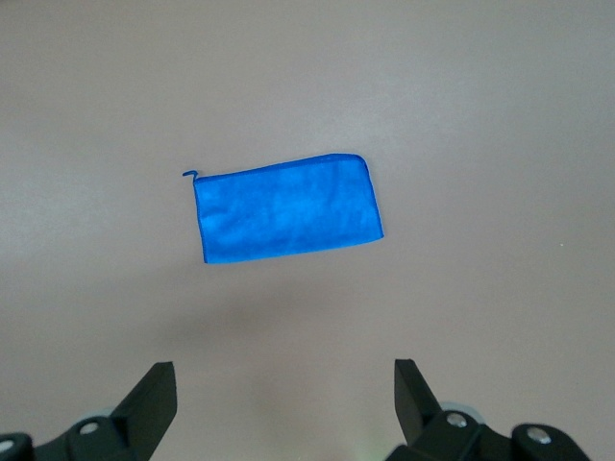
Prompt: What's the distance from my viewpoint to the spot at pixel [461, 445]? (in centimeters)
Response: It's 9.4 centimeters away.

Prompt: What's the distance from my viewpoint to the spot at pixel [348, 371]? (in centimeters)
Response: It's 64.6 centimeters away.

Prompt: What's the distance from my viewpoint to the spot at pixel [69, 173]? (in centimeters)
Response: It's 61.5 centimeters away.

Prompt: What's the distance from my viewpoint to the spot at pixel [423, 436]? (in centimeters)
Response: It's 10.1 centimeters away.

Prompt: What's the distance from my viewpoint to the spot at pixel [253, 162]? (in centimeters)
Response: It's 60.8 centimeters away.

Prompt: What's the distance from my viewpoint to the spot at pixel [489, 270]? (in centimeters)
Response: It's 61.8 centimeters away.

